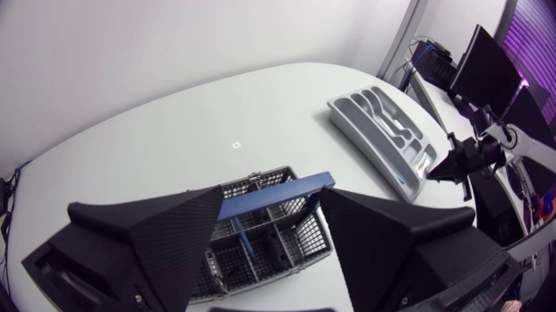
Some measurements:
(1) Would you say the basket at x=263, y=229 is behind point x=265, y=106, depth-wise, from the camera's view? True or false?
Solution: False.
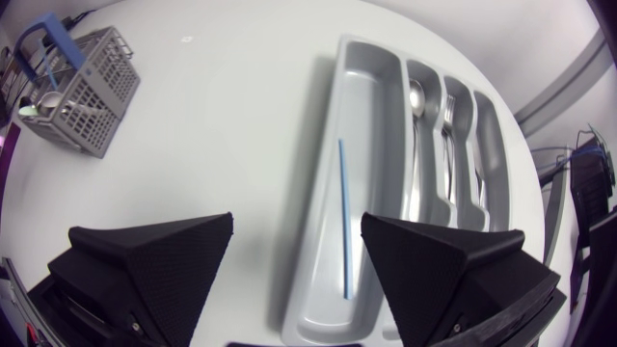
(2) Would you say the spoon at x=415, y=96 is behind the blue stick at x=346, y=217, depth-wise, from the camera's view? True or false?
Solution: True.
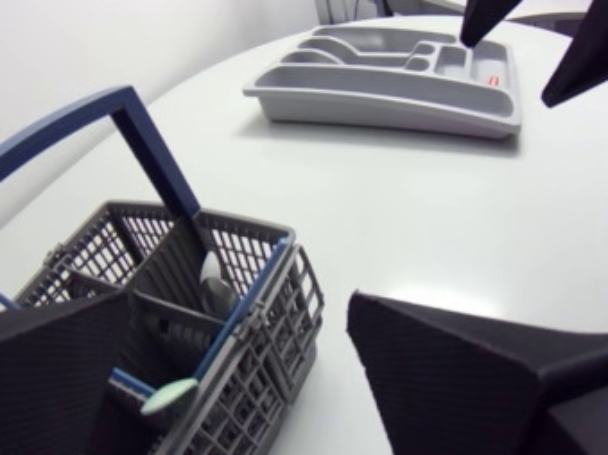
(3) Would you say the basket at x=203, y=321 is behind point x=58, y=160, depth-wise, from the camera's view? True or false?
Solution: False.
